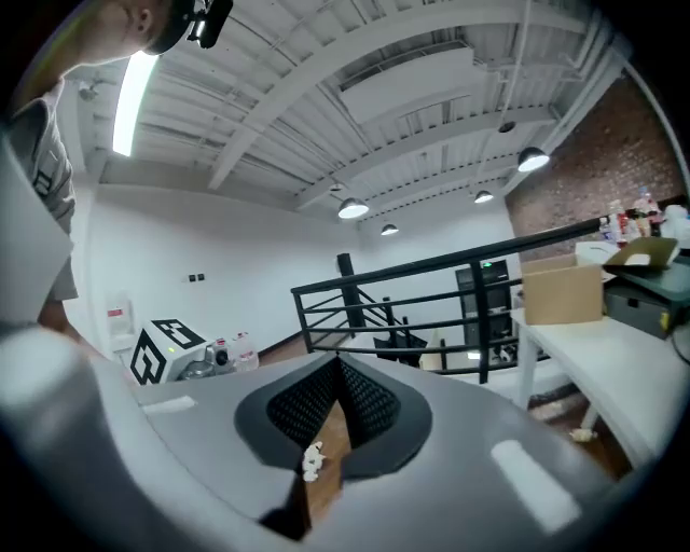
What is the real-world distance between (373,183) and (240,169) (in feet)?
9.702

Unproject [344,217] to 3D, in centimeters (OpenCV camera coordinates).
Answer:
(6.9, -100.1, 289.9)

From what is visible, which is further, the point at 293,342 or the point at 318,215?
the point at 318,215

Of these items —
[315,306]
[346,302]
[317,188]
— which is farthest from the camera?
[317,188]

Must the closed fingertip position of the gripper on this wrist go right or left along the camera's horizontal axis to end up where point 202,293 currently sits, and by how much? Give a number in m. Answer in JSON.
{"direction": "left", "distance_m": 1.849}

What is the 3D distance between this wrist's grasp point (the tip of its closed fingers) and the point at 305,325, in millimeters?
1499

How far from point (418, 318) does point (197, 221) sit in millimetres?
6748

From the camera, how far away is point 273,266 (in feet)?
9.414

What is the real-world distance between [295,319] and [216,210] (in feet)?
7.829

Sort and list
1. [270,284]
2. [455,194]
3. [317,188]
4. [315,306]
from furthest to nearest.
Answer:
[455,194] → [317,188] → [270,284] → [315,306]

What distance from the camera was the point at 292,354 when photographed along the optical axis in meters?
2.292

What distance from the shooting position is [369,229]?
6.497 meters

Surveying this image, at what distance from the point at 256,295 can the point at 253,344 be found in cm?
78.2

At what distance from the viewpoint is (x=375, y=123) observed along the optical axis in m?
1.875

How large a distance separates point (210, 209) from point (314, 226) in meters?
2.466

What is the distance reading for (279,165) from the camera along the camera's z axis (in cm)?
240.6

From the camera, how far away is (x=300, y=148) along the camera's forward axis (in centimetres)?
212.3

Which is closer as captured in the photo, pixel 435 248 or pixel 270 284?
pixel 270 284

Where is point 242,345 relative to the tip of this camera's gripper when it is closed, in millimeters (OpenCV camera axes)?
(-1343, 960, 1816)

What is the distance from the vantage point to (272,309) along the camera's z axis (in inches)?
106.17

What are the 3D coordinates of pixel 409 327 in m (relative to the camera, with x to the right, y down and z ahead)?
(0.456, 0.370, 1.007)

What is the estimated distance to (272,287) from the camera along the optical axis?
9.118ft

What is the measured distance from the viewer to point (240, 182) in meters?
2.427

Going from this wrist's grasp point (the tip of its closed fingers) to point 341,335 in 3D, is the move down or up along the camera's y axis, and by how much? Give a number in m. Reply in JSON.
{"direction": "down", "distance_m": 0.818}

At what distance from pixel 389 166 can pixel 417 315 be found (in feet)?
16.575

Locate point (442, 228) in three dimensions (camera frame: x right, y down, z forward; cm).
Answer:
(360.5, -154.9, 511.5)
